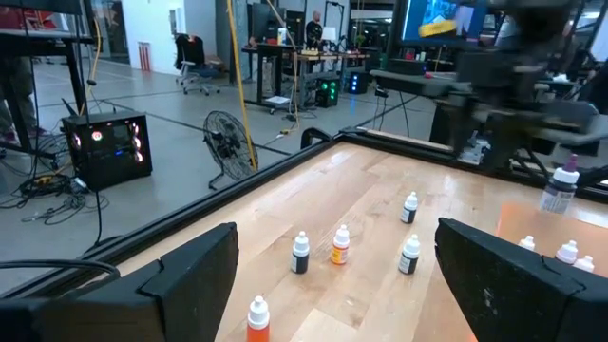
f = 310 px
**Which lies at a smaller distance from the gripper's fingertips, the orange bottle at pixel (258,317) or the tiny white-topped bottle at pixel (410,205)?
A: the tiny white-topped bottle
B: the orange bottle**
B

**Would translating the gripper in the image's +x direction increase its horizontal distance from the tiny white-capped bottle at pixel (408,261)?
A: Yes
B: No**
B

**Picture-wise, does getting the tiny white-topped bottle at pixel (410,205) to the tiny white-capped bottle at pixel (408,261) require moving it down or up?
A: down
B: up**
A

